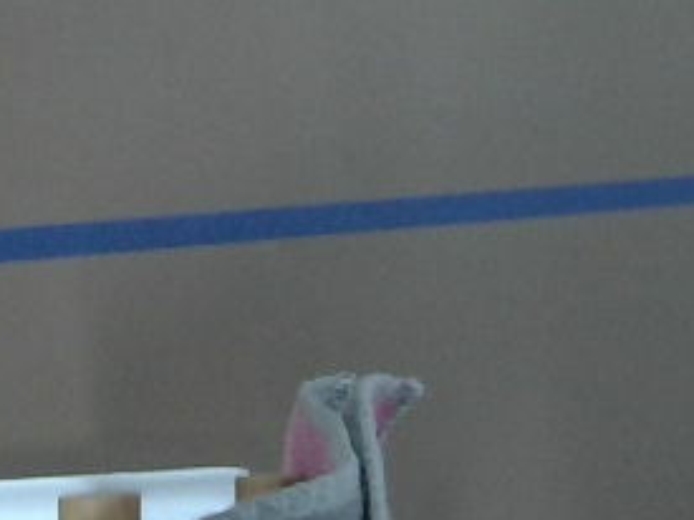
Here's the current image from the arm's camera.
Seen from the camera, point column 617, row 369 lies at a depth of 41 cm.
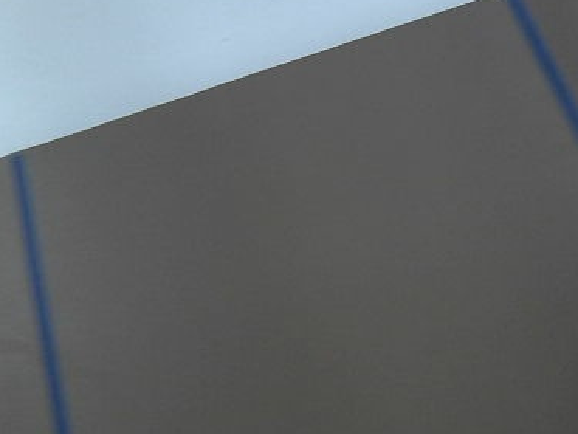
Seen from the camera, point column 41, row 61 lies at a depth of 64 cm.
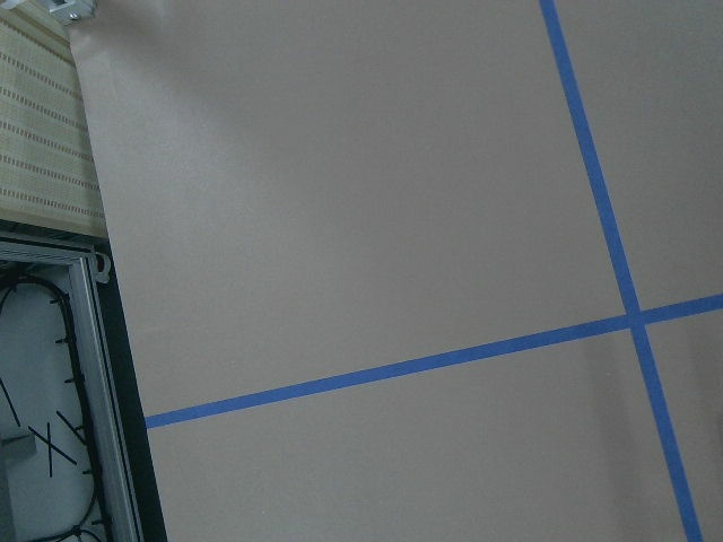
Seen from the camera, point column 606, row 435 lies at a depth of 37 cm.
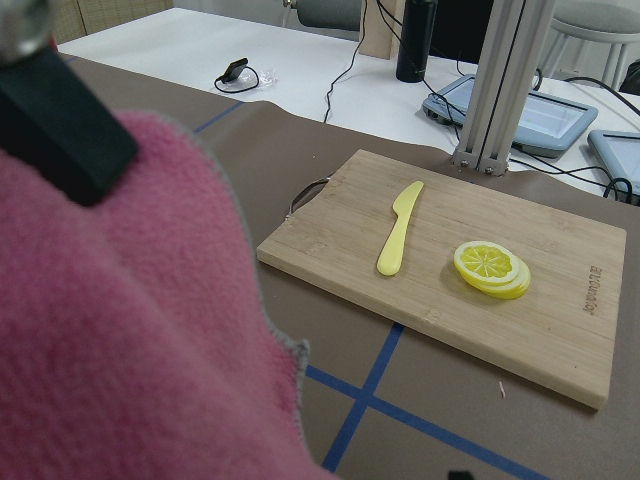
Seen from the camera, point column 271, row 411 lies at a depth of 13 cm.
